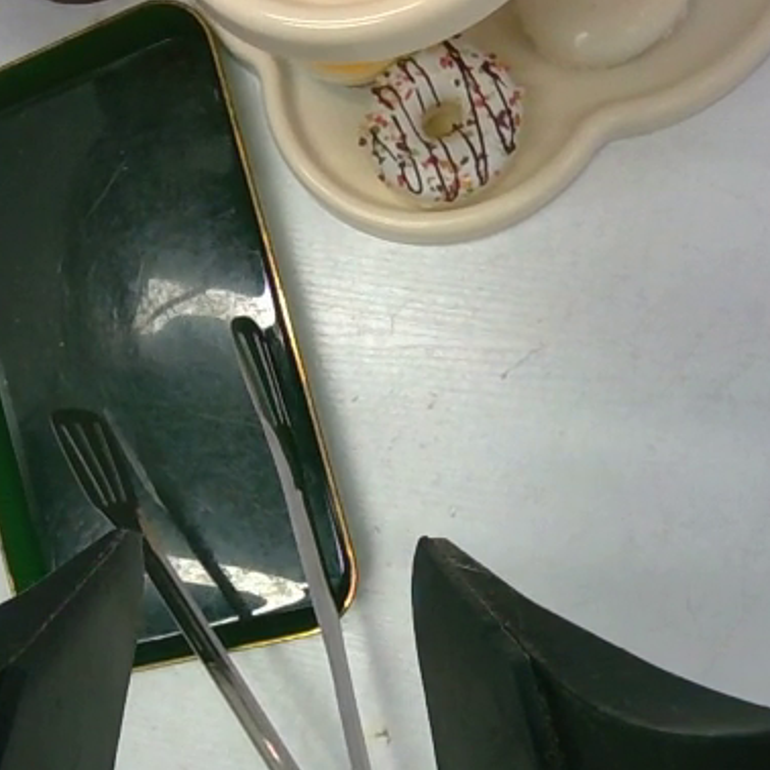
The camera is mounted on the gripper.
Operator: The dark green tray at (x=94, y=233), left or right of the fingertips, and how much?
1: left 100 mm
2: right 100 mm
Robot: 1
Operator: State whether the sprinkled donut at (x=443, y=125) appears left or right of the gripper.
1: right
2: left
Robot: 1
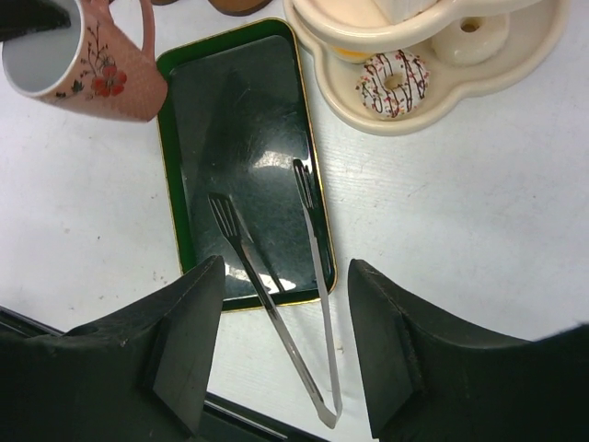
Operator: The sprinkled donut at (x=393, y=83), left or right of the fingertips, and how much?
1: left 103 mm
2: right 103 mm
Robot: 2
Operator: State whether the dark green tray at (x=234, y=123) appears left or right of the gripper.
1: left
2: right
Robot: 1
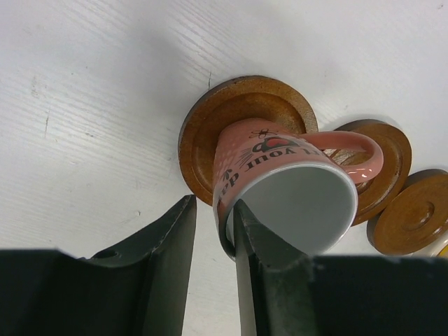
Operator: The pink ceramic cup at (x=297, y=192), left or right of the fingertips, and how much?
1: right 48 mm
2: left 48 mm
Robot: 1
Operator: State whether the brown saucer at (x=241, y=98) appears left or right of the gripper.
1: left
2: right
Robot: 2
